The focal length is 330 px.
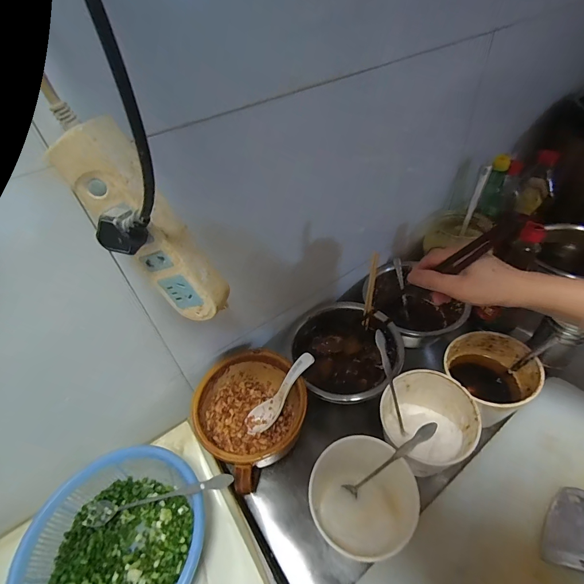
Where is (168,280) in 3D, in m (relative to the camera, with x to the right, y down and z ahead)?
(-0.104, -0.009, 0.278)

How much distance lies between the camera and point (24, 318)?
430 mm

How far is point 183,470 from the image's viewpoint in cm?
36.6

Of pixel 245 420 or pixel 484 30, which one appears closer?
pixel 245 420

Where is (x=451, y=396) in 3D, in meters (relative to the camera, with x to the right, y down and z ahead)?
(0.217, 0.143, 0.451)

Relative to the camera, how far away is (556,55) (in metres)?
0.720

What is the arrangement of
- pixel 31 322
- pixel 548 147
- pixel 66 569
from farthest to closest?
pixel 548 147 > pixel 31 322 > pixel 66 569

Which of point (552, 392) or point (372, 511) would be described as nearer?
point (372, 511)

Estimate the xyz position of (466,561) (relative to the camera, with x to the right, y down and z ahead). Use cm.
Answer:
(19.2, 29.7, 36.4)

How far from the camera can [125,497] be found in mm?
383

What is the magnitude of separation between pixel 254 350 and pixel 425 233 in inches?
15.89

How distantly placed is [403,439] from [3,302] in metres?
0.549

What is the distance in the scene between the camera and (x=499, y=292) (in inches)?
13.83

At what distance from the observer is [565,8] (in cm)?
62.0

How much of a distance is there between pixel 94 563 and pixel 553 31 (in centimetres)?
113.9

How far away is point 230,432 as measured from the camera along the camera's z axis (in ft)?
1.446

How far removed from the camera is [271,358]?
48.2 cm

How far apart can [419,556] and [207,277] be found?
0.385 metres

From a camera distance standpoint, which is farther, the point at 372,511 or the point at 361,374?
the point at 361,374

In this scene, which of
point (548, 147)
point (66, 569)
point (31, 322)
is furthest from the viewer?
point (548, 147)

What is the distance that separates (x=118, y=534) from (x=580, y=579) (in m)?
0.491

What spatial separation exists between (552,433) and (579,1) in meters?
0.768

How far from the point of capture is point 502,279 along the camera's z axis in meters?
0.349
